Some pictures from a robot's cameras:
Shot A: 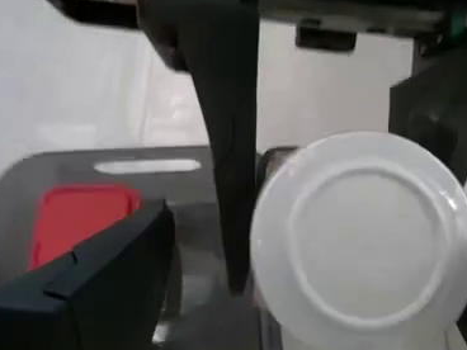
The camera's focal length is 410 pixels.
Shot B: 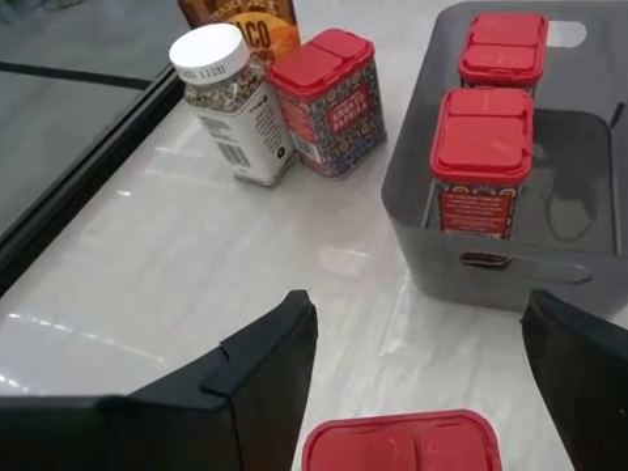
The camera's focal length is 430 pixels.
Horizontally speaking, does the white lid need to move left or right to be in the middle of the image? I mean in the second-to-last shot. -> left
